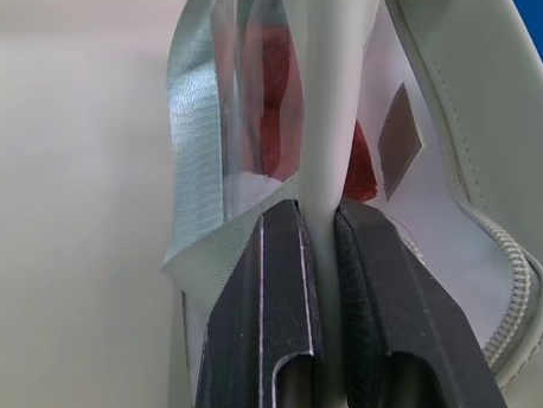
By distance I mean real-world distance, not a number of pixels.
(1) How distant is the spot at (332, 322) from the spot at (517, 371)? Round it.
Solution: Roughly 3 cm
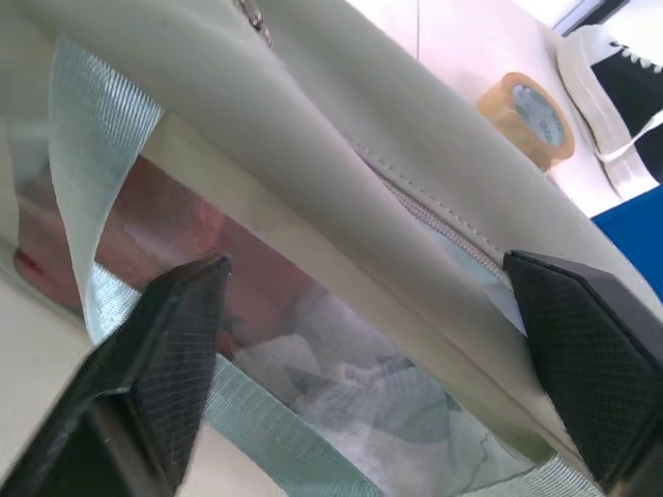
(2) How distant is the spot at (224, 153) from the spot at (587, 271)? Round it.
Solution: Roughly 7 cm
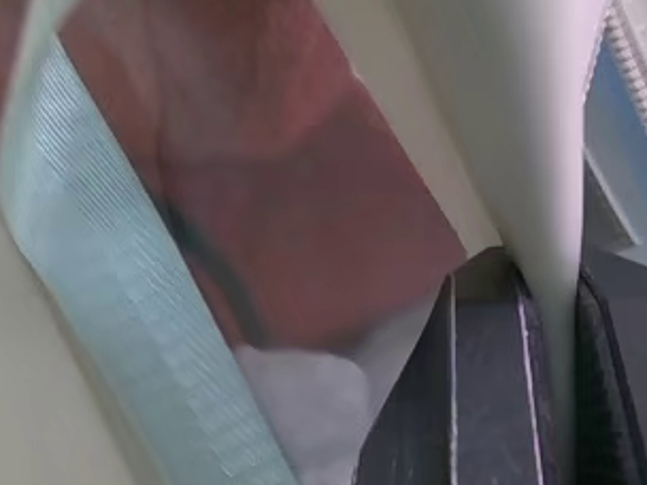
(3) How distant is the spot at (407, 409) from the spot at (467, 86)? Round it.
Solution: Roughly 3 cm
